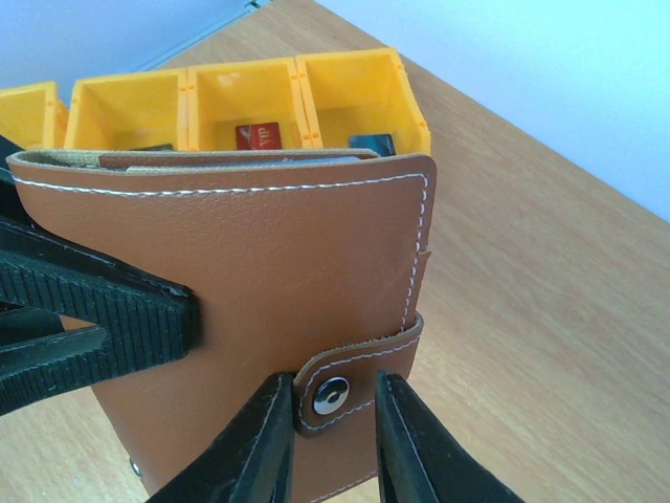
(1) Find the distance between the wallet at x=262, y=252 and the camera.
A. 1.9in
B. 3.0in
Solution: B.
(2) Is it more than 9.5in from the camera to the small red card at x=258, y=135?
A. No
B. Yes
Solution: B.
(3) How far is the point at x=431, y=33 beyond the point at x=183, y=290 as seen from the camera?
A. 8.4in
B. 17.8in
C. 37.8in
D. 80.4in
Solution: B.
(4) depth of the point at x=535, y=51
A. 6.2in
B. 17.8in
C. 10.5in
Solution: B.
(5) Work out how far the point at x=484, y=183 is from the camera's viewpoint.
A. 29.3in
B. 19.2in
Solution: B.
(6) Which is more close to camera, the point at x=165, y=193 or the point at x=598, y=90?
A. the point at x=165, y=193
B. the point at x=598, y=90
Solution: A.
(7) Between the small red card at x=258, y=135 and the wallet at x=262, y=252, what's the distance?
A. 11.4in
B. 18.0in
Solution: B.
(8) How far does the camera sit from the point at x=508, y=428?
A. 52.2in
B. 14.4in
C. 27.4in
Solution: B.
